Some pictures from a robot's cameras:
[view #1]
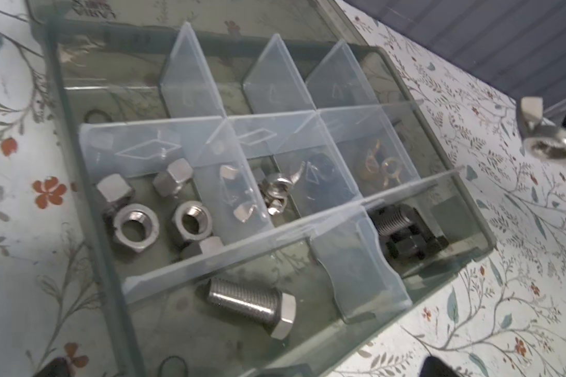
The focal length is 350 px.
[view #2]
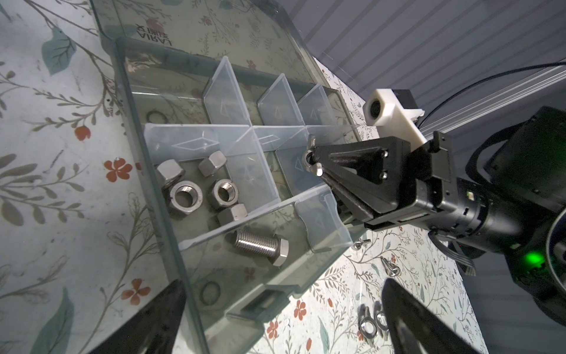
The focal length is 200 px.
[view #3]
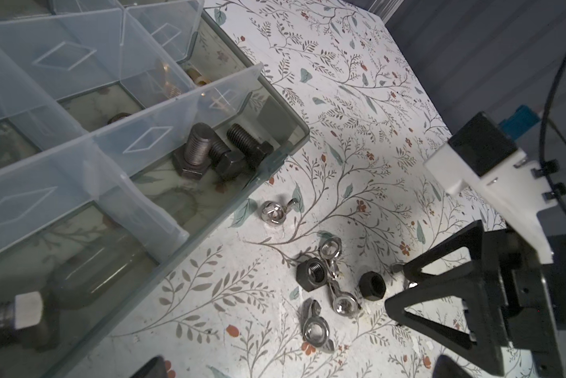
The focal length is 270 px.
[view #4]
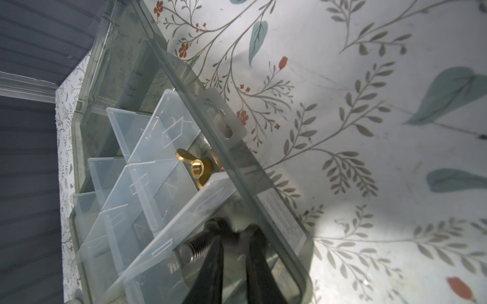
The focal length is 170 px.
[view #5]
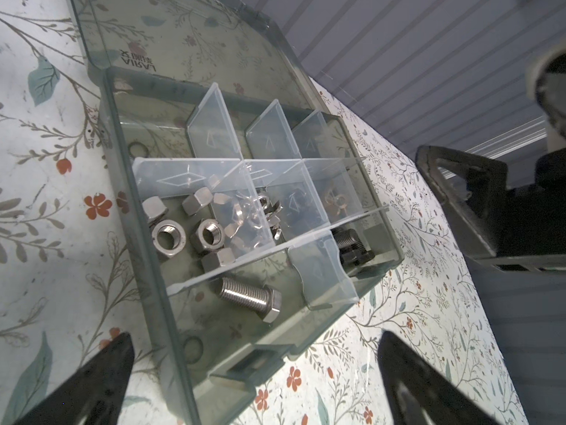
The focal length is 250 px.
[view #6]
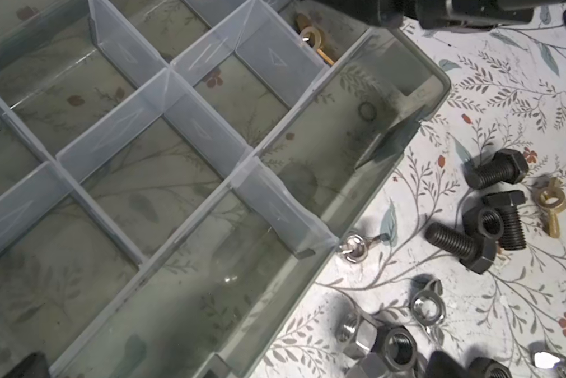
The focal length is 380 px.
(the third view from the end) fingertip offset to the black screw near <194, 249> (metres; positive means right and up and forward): -0.032, -0.035, 0.022
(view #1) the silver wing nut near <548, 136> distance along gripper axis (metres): 0.078
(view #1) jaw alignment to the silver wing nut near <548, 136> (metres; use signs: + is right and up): 0.131, 0.035
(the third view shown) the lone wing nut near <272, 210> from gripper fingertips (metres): 0.147
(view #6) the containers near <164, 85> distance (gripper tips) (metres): 0.148
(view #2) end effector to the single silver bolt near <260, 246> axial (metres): 0.067
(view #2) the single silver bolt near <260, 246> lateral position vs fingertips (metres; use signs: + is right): -0.020
